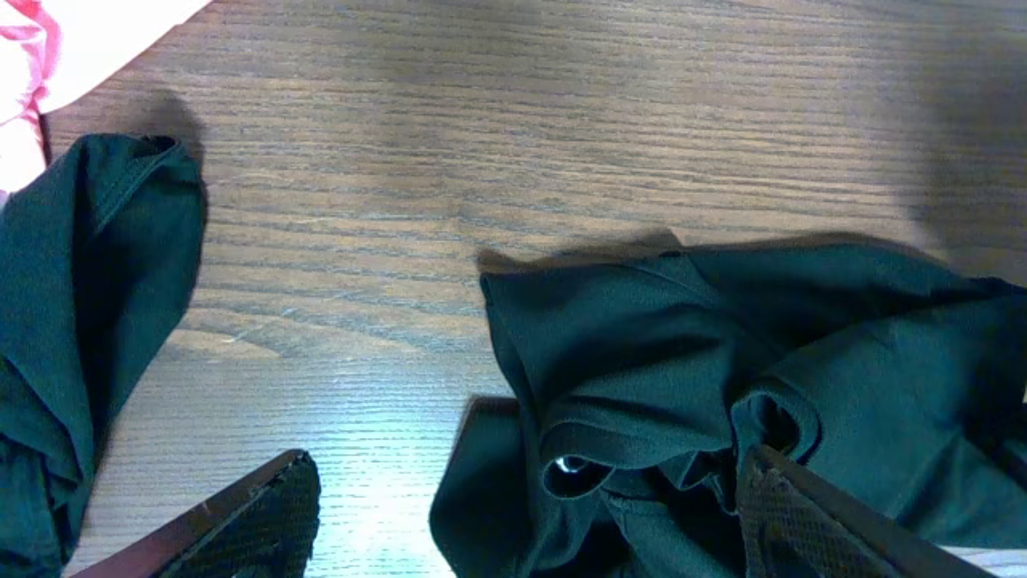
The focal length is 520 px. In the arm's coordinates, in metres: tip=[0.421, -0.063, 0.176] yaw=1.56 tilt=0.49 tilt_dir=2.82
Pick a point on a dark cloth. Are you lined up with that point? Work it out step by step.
Dark cloth: pixel (836, 354)
Going straight down, the gripper lands at: (459, 355)
Error right in the picture ≈ 0.183 m
Error up in the picture ≈ 0.006 m
Picture right, in the arm's axes = (cos(yaw), sin(yaw)) = (cos(1.56), sin(1.56)) = (0.011, 1.000)
Picture up, in the arm's axes = (-sin(yaw), cos(yaw)) = (-1.000, 0.011)
Move = error right · picture right + error up · picture up = 0.183 · (0.011, 1.000) + 0.006 · (-1.000, 0.011) = (-0.004, 0.183) m
Goal = tip + move = (0.421, -0.063) + (-0.004, 0.183) = (0.417, 0.120) m
Distance to move = √((-0.004)² + 0.183²) = 0.183 m
Lined up (within 0.02 m)? 0.183 ≥ 0.02, so no
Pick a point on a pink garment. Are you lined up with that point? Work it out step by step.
Pink garment: pixel (69, 39)
Going straight down, the gripper lands at: (459, 355)
Error right in the picture ≈ -0.182 m
Error up in the picture ≈ 0.148 m
Picture right, in the arm's axes = (cos(yaw), sin(yaw)) = (cos(1.56), sin(1.56)) = (0.011, 1.000)
Picture up, in the arm's axes = (-sin(yaw), cos(yaw)) = (-1.000, 0.011)
Move = error right · picture right + error up · picture up = -0.182 · (0.011, 1.000) + 0.148 · (-1.000, 0.011) = (-0.150, -0.180) m
Goal = tip + move = (0.421, -0.063) + (-0.150, -0.180) = (0.271, -0.243) m
Distance to move = √((-0.150)² + (-0.180)²) = 0.234 m
Lined up (within 0.02 m)? 0.234 ≥ 0.02, so no
